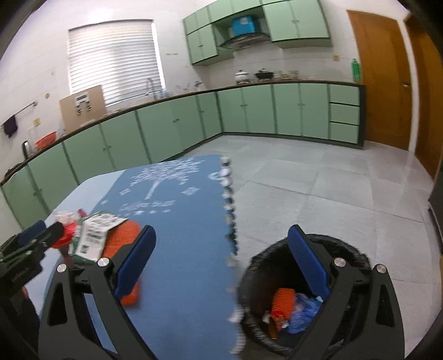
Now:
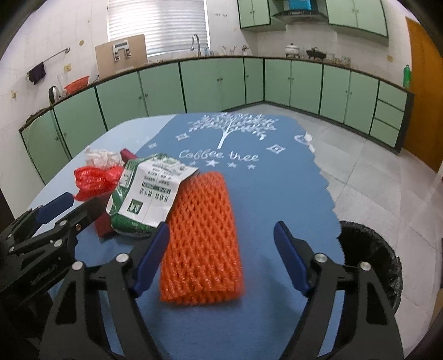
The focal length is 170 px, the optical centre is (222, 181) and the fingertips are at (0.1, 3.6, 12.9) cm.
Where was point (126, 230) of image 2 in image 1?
[80, 264]
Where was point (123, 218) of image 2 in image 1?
[78, 257]
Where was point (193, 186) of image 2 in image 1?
[119, 232]
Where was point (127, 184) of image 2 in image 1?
[80, 235]
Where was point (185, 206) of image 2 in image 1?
[111, 246]
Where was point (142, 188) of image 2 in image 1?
[87, 237]
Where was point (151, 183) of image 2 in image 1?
[91, 233]
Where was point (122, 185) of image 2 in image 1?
[77, 236]
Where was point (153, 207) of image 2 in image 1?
[93, 248]
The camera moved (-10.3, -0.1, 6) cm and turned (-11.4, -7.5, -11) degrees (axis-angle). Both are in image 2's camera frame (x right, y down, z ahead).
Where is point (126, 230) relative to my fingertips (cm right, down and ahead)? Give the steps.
Match in image 1: (80, 264)
Lens distortion: too large to triangulate
Estimated depth ≈ 13.9 cm
Right of the camera ≈ -9.2 cm
Down from the camera ≈ 4.8 cm
Offset = (right, down, depth) - fingertips = (-9.2, 4.8, 13.9) - (0.1, 3.6, 12.9) = (-9.3, 1.2, 1.0) cm
Between the fingers? no
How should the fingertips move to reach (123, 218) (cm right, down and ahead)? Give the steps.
Match in image 1: (78, 257)
Lens distortion: too large to triangulate
Estimated depth ≈ 14.0 cm
Right of the camera ≈ -9.5 cm
Down from the camera ≈ 3.5 cm
Offset = (right, down, depth) - fingertips = (-9.5, 3.5, 14.0) - (0.1, 3.6, 12.9) = (-9.6, -0.1, 1.1) cm
Between the fingers? no
